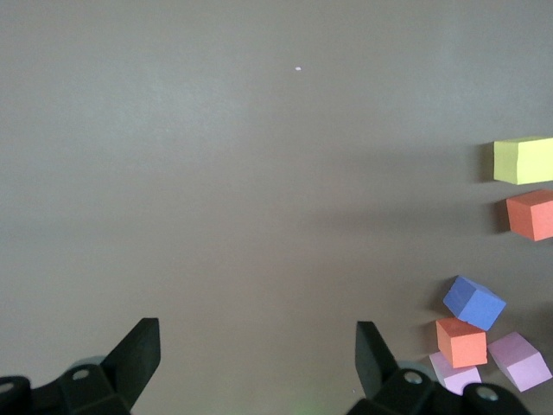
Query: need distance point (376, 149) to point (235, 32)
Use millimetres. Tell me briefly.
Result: Straight line: 289 mm.
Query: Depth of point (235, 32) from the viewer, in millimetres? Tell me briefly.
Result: The depth is 514 mm.
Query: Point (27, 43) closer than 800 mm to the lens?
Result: Yes.
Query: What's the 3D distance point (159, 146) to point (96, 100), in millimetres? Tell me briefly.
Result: About 123 mm apart.
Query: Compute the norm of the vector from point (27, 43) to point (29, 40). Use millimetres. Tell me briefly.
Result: Estimated: 7 mm.
